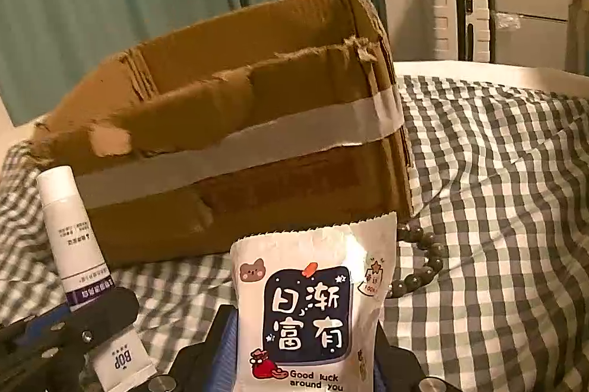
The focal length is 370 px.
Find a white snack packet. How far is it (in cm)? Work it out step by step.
Pixel: (309, 316)
Edge pixels: (238, 315), (379, 317)
Size in pixels = sqrt((379 - 238)**2 + (317 - 315)**2) = 141 px
Real size ~ 4.5 cm
Distance = focal length * real size / size in pixels = 370 * 4.5 / 141 = 11.8 cm
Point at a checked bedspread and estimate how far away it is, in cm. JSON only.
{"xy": [535, 210], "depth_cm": 24.3}
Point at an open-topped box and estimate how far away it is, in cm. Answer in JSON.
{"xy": [238, 156], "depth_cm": 22.2}
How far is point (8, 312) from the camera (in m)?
0.228
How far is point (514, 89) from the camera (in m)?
0.357
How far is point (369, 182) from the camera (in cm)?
24.5
